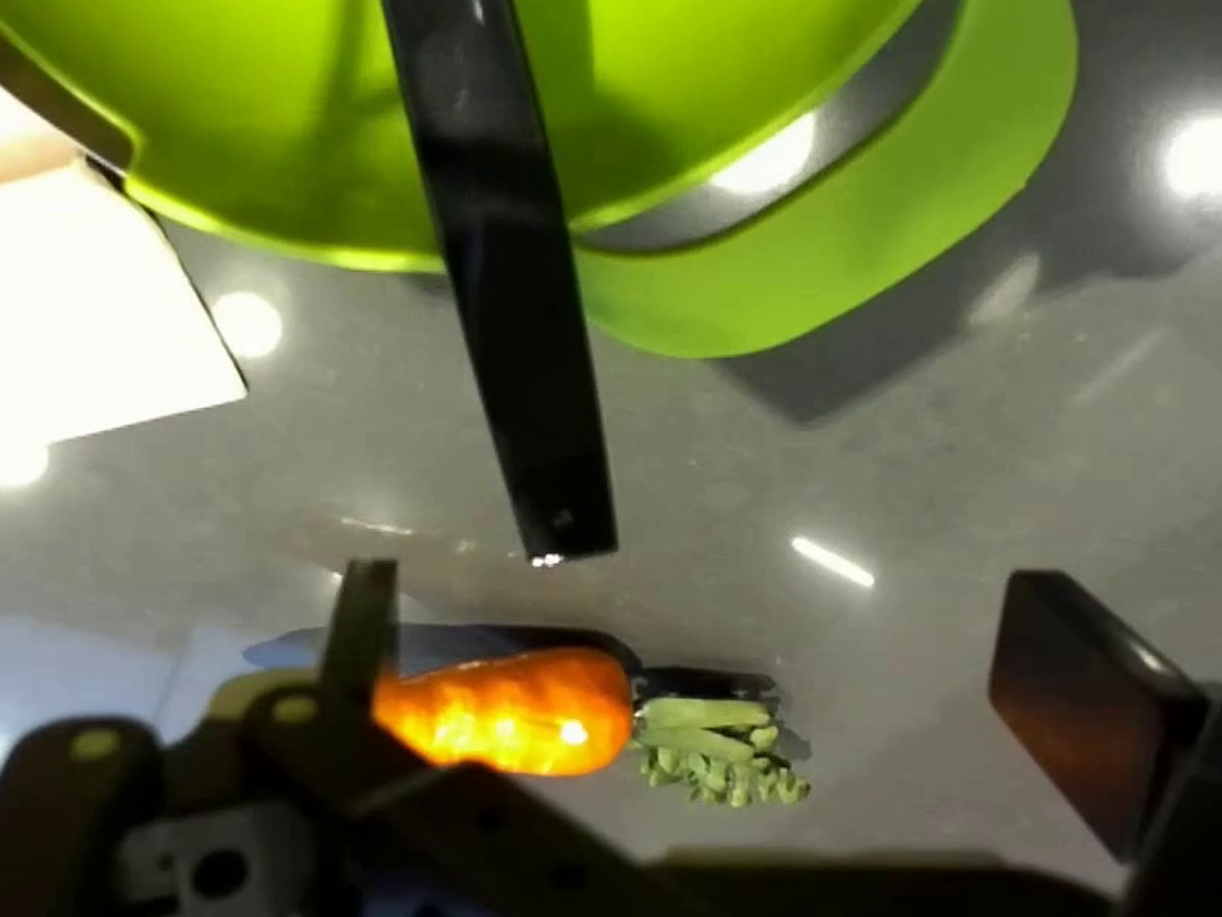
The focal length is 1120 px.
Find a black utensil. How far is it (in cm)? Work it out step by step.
Pixel: (504, 277)
Edge pixels: (444, 258), (567, 230)
Span in the image = sqrt((567 - 444)^2 + (258 - 230)^2) = 126 px
Physical span ≈ 2.1 cm
Depth = focal length * physical span / span in the image = 1120 * 2.1 / 126 = 18.7 cm
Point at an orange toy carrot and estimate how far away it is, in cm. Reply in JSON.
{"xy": [504, 709], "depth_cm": 34.5}
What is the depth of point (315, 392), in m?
0.320
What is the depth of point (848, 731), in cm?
40.0
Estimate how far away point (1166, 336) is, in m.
0.292
